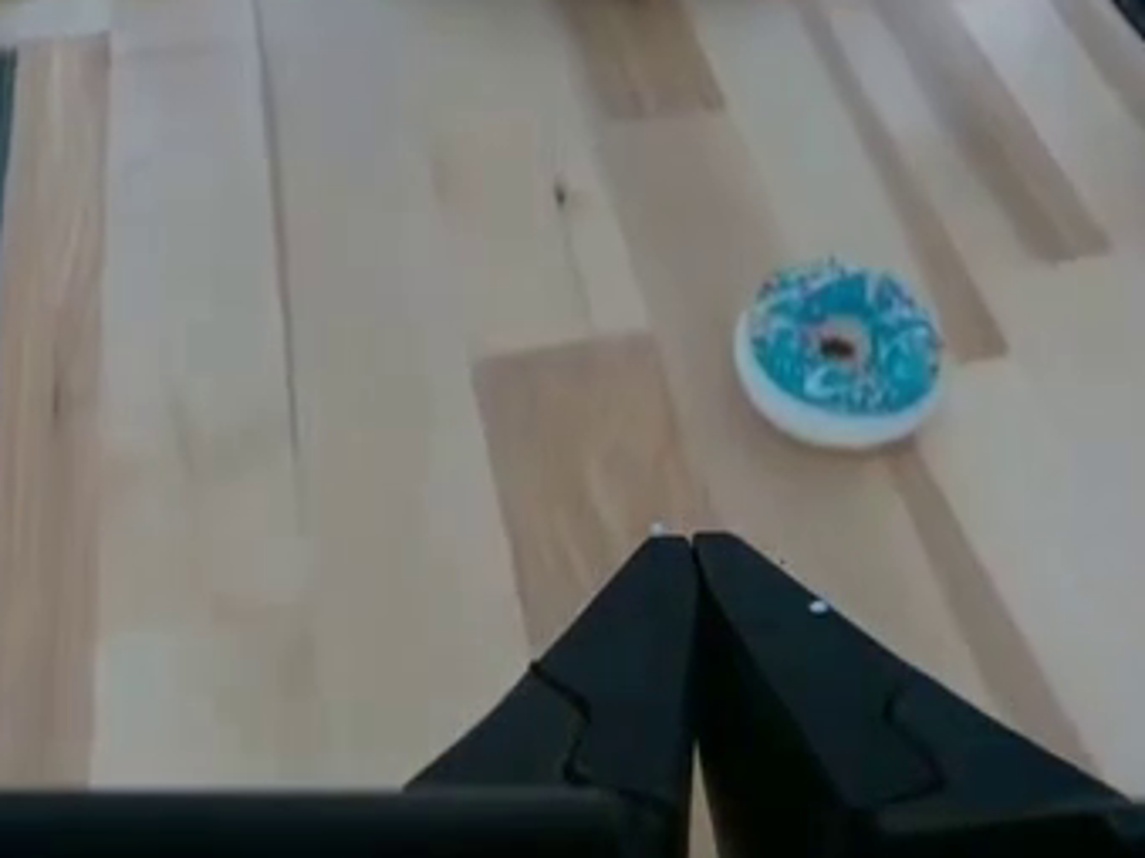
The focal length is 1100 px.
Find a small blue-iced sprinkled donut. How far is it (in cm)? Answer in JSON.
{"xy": [835, 336], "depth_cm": 25.6}
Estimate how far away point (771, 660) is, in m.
0.077
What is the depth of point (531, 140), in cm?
31.3
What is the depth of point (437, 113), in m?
0.318
